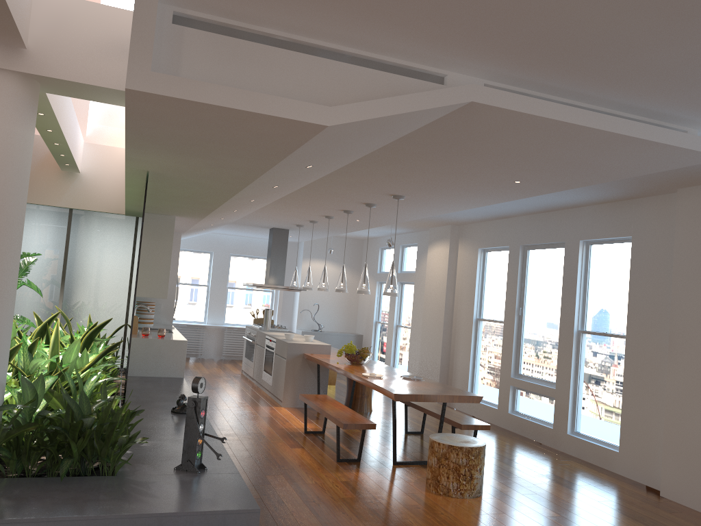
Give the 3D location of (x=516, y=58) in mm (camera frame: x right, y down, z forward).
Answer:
(798, -983, 2919)

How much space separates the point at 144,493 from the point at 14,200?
1759mm

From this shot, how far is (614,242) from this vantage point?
638 centimetres

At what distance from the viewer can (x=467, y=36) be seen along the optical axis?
273 centimetres

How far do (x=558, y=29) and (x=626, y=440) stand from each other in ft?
15.1

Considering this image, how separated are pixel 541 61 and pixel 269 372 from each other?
21.6 feet

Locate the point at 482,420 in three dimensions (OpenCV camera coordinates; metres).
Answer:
(1.77, 2.10, 8.13)

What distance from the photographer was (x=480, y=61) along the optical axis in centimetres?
299

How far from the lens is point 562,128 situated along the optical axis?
3.36 meters

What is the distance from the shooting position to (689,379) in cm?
514

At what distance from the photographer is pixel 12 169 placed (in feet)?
11.0

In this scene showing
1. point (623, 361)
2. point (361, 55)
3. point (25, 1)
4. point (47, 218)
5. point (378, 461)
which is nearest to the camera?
point (361, 55)

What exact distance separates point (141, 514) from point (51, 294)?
16.9 ft

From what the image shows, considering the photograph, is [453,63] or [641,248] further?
[641,248]

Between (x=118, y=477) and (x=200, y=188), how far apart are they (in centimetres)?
234

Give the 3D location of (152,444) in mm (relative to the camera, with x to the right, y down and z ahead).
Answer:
(-1361, 1248, 4168)

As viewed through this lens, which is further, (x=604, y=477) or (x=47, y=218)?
(x=47, y=218)

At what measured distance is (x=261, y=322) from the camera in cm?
1059

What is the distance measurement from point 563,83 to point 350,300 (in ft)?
32.2

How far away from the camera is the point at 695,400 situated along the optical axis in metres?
5.07

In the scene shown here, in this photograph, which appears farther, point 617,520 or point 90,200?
point 90,200

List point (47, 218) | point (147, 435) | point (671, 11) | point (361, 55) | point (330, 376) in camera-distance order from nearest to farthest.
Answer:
point (671, 11) < point (361, 55) < point (147, 435) < point (47, 218) < point (330, 376)

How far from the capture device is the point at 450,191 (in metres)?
5.52
